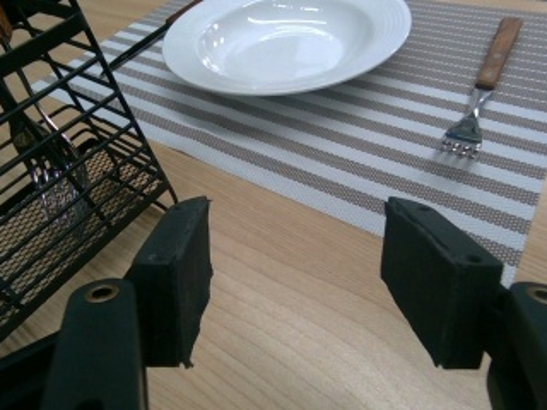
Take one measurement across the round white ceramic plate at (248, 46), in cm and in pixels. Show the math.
Physical size: about 19.2 cm
Edges: (164, 47), (397, 47)
Size in the image = 397 - 164 = 233 px
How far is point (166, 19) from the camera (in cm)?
44.9
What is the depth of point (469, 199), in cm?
22.0
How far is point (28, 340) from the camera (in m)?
0.204
